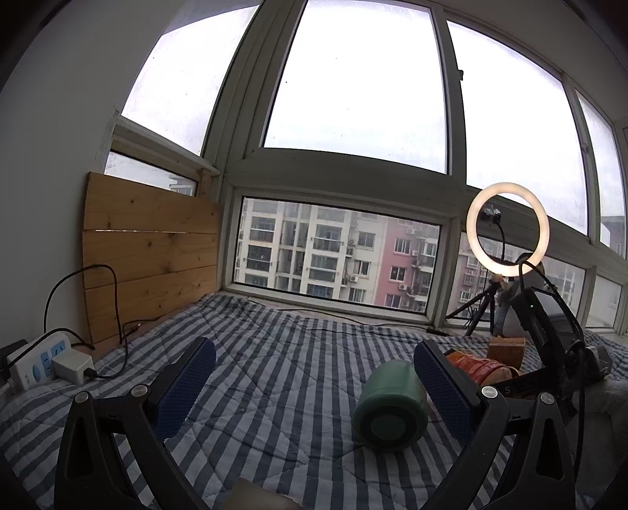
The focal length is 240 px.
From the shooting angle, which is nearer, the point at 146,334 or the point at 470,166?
the point at 146,334

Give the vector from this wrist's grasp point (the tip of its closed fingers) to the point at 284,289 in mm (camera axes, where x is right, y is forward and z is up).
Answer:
(-97, 632, -36)

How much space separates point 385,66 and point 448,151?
0.384 metres

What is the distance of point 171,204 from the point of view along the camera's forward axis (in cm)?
45.2

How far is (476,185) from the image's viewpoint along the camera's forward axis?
633 mm

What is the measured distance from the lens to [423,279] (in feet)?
2.312

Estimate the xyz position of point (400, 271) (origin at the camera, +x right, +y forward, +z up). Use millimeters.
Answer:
(263, 711, -11)

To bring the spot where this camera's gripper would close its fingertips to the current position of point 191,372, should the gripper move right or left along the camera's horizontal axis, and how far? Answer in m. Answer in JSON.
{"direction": "left", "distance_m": 0.050}

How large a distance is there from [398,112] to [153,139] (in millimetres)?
691

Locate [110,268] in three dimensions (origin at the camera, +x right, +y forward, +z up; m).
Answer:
(-0.337, 0.293, -0.002)

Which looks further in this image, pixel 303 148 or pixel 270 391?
pixel 303 148

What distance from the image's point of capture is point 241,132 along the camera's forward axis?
0.653 m

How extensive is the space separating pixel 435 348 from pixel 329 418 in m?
0.198

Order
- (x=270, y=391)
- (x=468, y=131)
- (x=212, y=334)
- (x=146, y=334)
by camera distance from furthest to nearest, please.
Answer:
(x=468, y=131)
(x=212, y=334)
(x=146, y=334)
(x=270, y=391)

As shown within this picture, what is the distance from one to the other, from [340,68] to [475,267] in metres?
0.817

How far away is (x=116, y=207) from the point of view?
0.969 ft

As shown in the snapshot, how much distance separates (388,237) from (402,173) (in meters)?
0.197

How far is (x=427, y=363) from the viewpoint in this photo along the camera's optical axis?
0.307ft

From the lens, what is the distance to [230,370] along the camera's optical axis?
0.300 m

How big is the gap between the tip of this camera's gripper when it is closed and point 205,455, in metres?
0.162

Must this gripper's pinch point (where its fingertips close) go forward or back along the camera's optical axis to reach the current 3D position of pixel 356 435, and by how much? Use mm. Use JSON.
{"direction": "forward", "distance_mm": 68}

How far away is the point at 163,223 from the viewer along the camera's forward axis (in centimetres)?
43.1

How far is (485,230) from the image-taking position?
575mm

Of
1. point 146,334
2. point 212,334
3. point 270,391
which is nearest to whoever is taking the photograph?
point 270,391

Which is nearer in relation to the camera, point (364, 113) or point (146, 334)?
point (146, 334)

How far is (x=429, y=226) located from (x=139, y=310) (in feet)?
2.584

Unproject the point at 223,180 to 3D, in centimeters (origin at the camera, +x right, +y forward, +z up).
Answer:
(-28.3, 67.4, 27.0)
